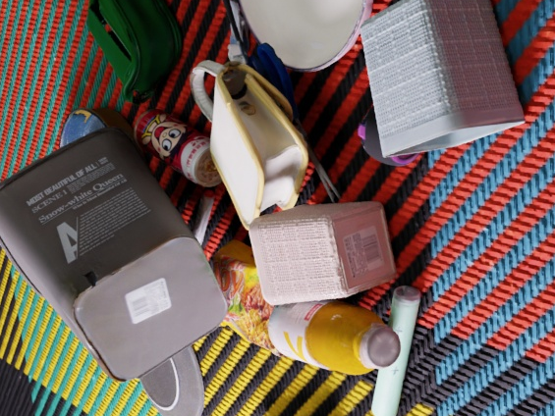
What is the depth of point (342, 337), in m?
0.846
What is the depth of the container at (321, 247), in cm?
86.9
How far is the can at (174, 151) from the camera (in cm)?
105.6
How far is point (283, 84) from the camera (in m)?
0.871
